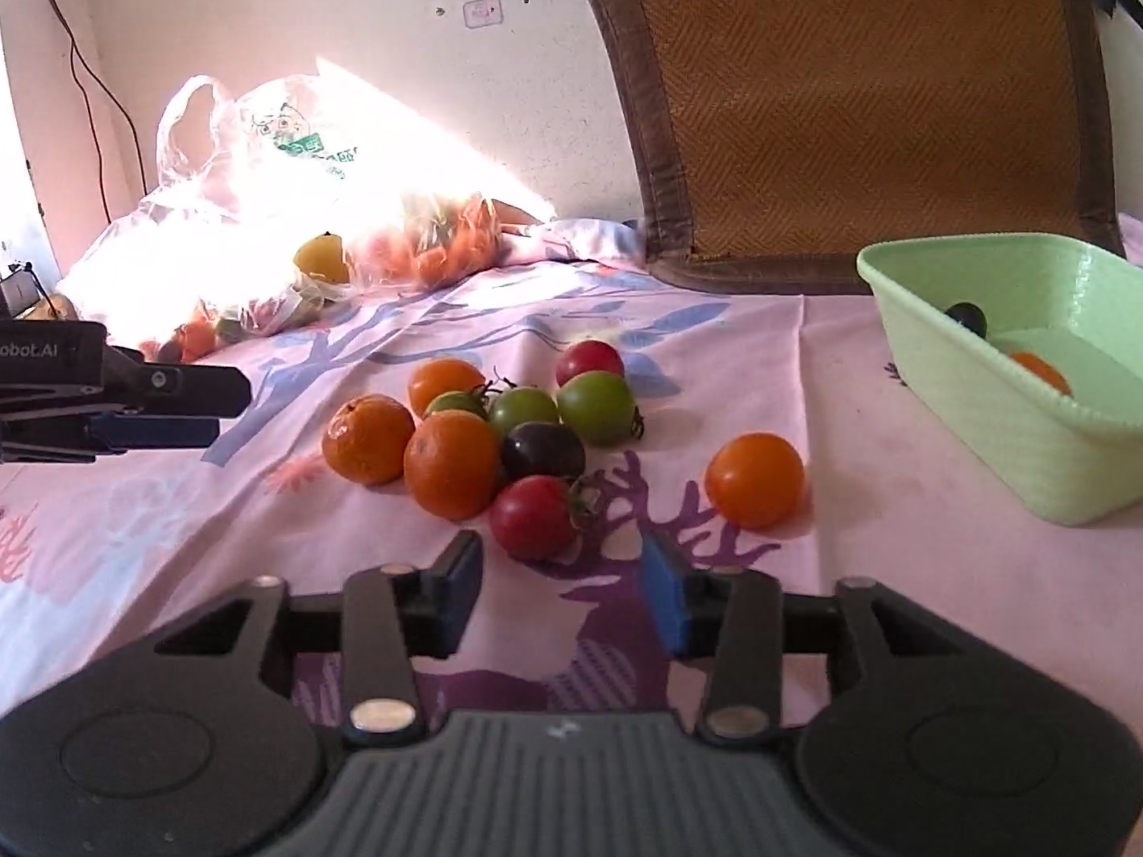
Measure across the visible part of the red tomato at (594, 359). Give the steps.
Physical size ≈ 2.8 cm
Opposite edges: (556, 366), (619, 356)
Apparent size = √((619 - 556)² + (366 - 356)²) = 64 px
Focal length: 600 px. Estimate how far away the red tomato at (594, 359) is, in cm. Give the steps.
Depth = focal length × physical size / apparent size = 600 × 2.8 / 64 = 26.2 cm
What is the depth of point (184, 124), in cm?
38.2
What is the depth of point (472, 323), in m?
0.374
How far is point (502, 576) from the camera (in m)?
0.184
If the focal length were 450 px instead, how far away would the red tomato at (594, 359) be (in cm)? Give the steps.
Depth = focal length × physical size / apparent size = 450 × 2.8 / 64 = 19.7 cm
